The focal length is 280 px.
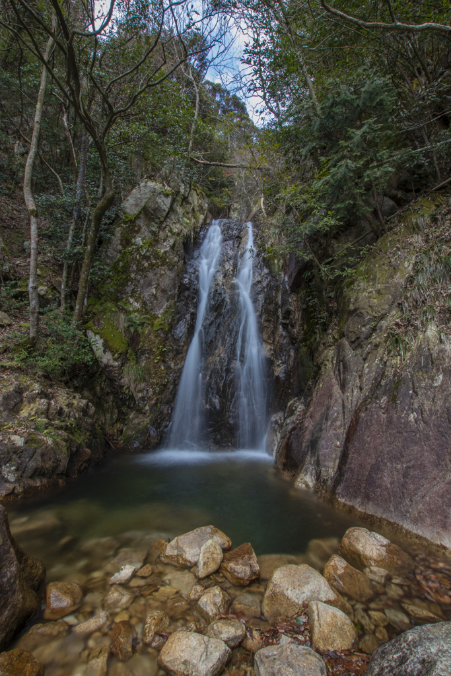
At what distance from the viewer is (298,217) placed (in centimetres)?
681

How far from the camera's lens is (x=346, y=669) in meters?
2.14

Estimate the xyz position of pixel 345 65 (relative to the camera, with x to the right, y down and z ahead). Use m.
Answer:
(3.24, -7.41, 7.54)

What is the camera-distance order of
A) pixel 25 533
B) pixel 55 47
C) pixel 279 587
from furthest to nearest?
pixel 55 47 → pixel 25 533 → pixel 279 587

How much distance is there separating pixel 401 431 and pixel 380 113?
253 inches

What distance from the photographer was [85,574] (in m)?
3.19

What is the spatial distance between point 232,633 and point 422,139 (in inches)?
354

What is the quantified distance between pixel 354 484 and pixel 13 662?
14.3 feet

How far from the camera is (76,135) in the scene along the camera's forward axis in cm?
1164

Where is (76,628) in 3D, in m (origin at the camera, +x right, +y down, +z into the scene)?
(-1.36, 2.66, 2.54)

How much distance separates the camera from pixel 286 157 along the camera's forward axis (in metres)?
8.52

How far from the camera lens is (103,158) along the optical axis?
751 cm

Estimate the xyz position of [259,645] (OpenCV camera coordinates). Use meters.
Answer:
(0.29, 2.66, 2.40)

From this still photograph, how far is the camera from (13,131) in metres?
11.1

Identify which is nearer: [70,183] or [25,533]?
[25,533]

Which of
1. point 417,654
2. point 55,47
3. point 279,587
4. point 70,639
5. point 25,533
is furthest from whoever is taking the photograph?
point 55,47

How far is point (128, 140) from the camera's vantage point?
1093cm

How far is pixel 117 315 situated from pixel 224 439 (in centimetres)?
511

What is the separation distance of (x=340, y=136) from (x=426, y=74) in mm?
1825

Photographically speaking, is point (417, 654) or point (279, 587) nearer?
point (417, 654)

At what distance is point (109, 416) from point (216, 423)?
3158 millimetres

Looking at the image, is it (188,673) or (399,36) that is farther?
(399,36)

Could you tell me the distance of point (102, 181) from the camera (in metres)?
9.92
